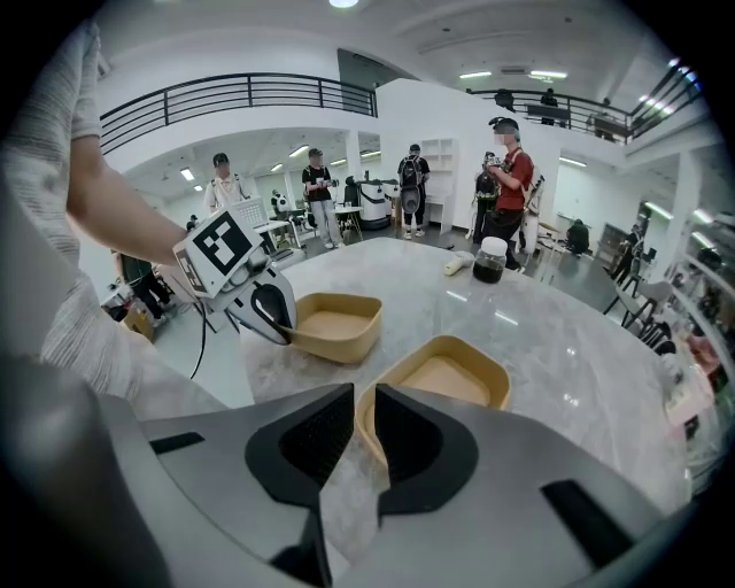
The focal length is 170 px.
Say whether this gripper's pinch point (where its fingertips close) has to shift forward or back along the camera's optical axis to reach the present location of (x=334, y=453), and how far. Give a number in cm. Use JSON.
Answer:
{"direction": "back", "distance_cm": 3.2}

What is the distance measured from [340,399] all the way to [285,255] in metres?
1.308

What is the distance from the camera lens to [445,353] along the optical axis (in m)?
0.232

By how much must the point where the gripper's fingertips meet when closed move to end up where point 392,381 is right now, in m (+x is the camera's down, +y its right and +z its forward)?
(0.053, 0.039, 0.093)

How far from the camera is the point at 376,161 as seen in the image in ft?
13.399

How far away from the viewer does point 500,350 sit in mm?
237

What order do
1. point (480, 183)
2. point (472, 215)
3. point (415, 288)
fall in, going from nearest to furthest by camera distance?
point (415, 288)
point (480, 183)
point (472, 215)

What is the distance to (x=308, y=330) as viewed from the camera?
0.302 metres

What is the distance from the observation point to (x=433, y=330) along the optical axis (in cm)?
29.1

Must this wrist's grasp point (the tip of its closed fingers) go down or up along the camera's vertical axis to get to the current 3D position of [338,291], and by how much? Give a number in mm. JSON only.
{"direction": "up", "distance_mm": 65}

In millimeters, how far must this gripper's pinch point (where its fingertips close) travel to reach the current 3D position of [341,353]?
112

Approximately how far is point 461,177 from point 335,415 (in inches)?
170.52

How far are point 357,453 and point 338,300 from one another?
242mm

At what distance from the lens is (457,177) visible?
298.2 centimetres

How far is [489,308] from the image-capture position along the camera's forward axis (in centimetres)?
32.4

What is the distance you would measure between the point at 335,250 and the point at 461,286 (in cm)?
47.0

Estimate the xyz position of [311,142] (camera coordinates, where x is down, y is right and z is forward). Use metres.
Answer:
(-3.737, -1.338, 3.264)

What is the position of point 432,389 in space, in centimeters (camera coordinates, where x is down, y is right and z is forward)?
(12.3, 8.6, 20.0)

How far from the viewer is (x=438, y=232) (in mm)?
3556

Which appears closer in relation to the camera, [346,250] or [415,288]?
[415,288]

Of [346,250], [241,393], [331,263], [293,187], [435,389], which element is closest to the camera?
[435,389]

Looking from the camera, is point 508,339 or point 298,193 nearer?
point 508,339

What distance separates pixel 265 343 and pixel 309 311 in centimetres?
10.3

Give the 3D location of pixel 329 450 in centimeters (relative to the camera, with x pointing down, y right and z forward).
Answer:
(8.1, -2.0, 7.1)

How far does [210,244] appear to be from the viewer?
0.140 metres

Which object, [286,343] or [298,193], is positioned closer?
[286,343]

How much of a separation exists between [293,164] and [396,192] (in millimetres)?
3245
